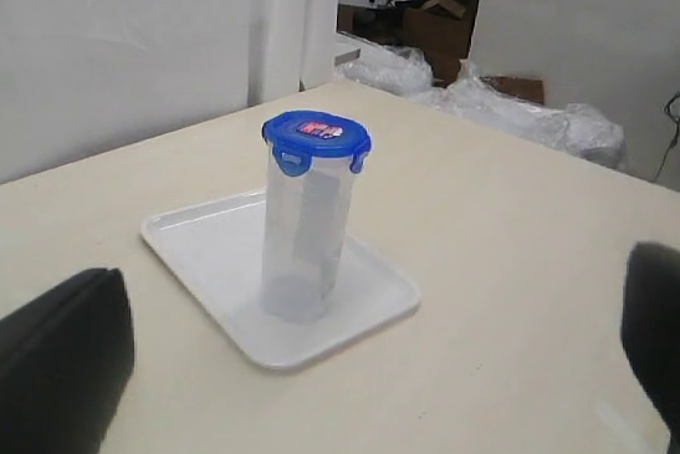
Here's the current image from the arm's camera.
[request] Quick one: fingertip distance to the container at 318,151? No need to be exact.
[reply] Around 36 cm to the container at 318,151.
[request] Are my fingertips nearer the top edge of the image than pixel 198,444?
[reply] Yes.
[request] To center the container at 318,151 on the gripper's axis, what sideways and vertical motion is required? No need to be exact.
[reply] Go 4 cm left and 9 cm down.
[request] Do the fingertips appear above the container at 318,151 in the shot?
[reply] No.
